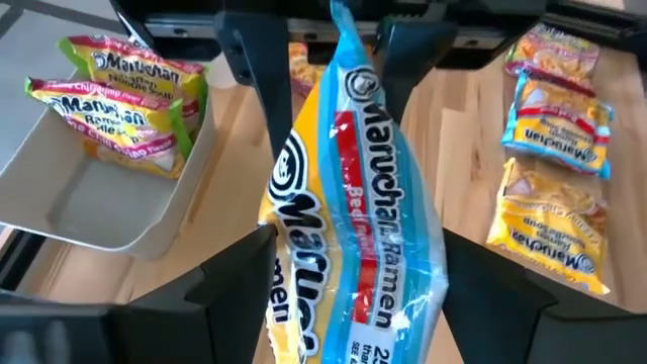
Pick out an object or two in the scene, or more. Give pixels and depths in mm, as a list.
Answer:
- pale bin (122, 216): 354 mm

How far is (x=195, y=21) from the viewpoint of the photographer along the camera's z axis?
0.507ft

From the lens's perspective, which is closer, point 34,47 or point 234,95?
point 234,95

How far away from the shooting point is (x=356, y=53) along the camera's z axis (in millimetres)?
90

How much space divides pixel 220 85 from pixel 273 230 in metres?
0.388

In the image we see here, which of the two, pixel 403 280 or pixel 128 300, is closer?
pixel 403 280

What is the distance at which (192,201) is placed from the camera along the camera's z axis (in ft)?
1.227

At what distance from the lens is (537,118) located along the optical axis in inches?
16.72

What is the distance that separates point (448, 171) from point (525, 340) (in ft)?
1.245

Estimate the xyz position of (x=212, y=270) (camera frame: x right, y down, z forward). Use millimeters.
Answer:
(-24, 19, 71)

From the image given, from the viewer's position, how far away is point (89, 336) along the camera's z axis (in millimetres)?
35

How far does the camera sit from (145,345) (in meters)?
0.039

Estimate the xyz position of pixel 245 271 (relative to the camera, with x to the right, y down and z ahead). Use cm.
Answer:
(-1.8, 2.0, 7.4)

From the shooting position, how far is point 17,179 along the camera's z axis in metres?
0.296

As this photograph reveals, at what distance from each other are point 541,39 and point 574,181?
0.717 feet

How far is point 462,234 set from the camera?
1.269 ft

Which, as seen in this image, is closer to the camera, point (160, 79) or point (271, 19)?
point (271, 19)
